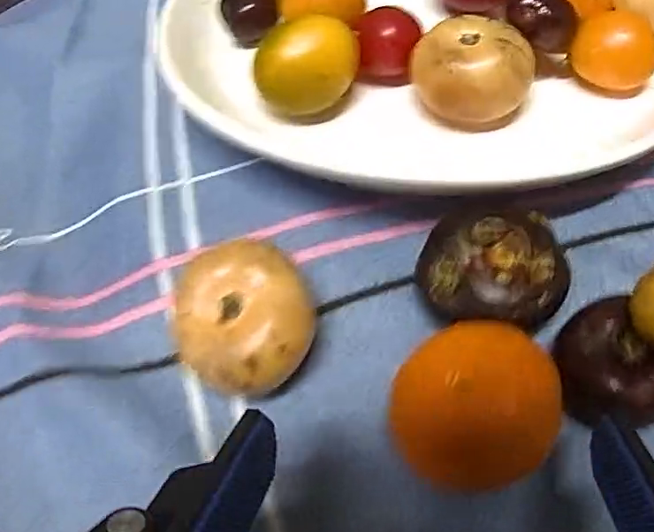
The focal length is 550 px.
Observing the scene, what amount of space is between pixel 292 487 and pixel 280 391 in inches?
1.17

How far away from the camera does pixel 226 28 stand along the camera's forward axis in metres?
0.238

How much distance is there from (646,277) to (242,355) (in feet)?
0.366

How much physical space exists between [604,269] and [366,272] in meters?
0.081

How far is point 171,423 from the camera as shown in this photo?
161 mm

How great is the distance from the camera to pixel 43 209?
0.218 m

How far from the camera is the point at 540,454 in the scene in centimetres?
11.9

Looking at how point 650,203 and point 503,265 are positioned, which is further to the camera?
point 650,203

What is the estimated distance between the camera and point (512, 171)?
5.90 inches

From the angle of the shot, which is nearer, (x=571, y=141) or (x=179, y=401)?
(x=179, y=401)

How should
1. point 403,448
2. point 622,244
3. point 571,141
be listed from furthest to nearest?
point 571,141
point 622,244
point 403,448

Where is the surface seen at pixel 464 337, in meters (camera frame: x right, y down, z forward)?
(0.035, 0.018, 0.135)

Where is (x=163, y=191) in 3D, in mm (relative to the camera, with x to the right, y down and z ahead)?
(-66, -29, 209)

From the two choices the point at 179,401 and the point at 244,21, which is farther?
the point at 244,21

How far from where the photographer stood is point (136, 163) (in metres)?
0.221

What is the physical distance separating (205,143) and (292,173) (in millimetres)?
44

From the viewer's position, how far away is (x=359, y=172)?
0.518 feet

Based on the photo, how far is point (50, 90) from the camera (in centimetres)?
26.4

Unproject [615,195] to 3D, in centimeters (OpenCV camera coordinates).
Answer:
(10.5, -2.7, 17.8)

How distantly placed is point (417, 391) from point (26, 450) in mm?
137

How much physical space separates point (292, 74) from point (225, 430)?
0.406 feet

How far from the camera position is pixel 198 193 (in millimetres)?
205

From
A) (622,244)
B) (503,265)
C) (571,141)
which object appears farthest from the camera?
(571,141)
